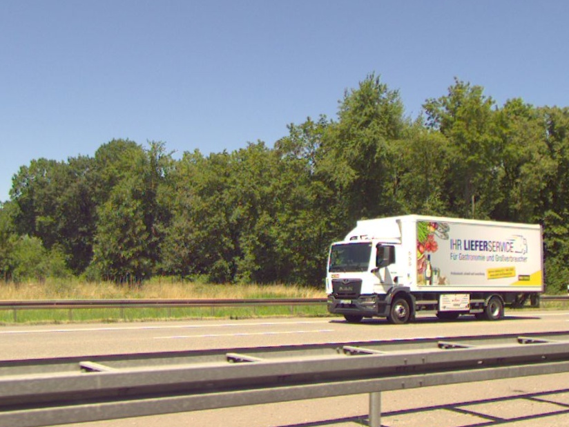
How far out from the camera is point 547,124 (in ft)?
249

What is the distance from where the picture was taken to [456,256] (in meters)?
25.8

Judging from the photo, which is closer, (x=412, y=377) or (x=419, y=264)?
(x=412, y=377)

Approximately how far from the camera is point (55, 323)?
1875 centimetres

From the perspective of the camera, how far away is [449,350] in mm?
6260

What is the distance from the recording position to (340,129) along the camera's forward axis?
187 feet

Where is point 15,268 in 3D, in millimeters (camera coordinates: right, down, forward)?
(-26011, 5021, 62768)

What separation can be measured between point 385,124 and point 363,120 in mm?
2009

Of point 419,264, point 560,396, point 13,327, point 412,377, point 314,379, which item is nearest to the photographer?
point 314,379

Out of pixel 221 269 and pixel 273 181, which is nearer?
pixel 273 181

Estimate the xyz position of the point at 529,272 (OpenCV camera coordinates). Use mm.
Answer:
(9508, 2303, 28613)

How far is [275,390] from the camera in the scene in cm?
510

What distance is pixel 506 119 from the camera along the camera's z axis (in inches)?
2375

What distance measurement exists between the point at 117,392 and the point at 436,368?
3.09m

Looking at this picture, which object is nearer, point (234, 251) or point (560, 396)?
point (560, 396)

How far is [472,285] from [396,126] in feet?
102

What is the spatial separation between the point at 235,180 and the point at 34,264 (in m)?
21.4

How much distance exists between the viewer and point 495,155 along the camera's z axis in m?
61.4

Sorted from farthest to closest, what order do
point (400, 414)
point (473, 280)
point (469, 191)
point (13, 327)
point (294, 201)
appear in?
point (469, 191), point (294, 201), point (473, 280), point (13, 327), point (400, 414)

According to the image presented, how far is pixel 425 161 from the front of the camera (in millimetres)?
70537

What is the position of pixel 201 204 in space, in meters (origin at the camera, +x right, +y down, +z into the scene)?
(-9.18, -0.96, 73.88)

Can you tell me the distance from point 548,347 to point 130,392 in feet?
15.7

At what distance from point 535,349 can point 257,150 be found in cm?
6106
